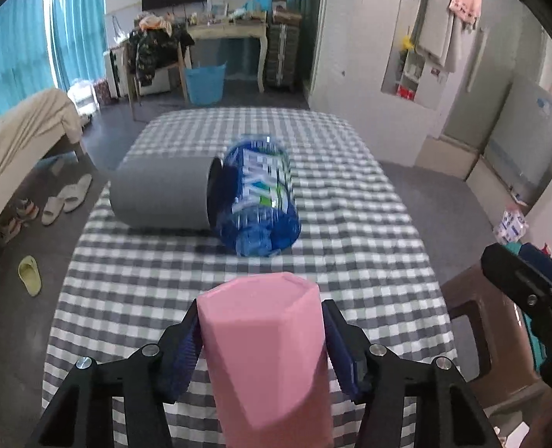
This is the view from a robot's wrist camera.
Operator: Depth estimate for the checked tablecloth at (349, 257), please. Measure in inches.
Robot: 8.7
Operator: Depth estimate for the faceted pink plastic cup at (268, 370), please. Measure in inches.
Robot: 3.0
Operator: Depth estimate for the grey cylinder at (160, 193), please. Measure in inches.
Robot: 7.2
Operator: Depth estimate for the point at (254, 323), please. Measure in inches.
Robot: 3.1
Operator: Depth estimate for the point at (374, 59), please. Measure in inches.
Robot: 34.9
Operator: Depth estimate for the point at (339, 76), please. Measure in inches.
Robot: 42.4
